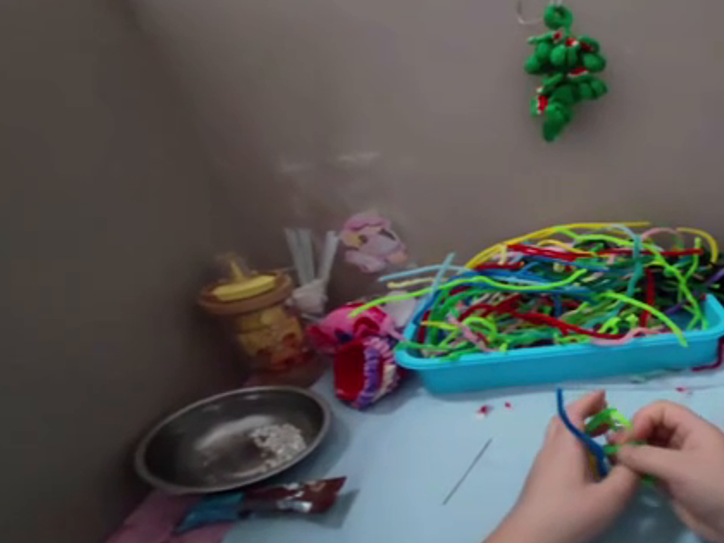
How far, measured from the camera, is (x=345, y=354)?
2.194 ft

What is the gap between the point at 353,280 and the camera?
79.5cm

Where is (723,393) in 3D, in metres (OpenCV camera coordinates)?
(0.344, 0.167, 0.463)

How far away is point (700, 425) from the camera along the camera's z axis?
33.7 centimetres

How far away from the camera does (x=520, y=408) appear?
55.5 centimetres

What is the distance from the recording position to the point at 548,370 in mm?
556

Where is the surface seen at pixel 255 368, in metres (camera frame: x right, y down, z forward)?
(-0.107, 0.143, 0.708)

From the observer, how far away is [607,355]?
522 millimetres

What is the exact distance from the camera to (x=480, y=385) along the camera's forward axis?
0.597m

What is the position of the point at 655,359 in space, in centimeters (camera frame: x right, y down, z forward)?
(30.1, 13.1, 52.5)

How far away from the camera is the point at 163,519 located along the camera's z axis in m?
0.557

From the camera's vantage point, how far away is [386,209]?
2.390ft
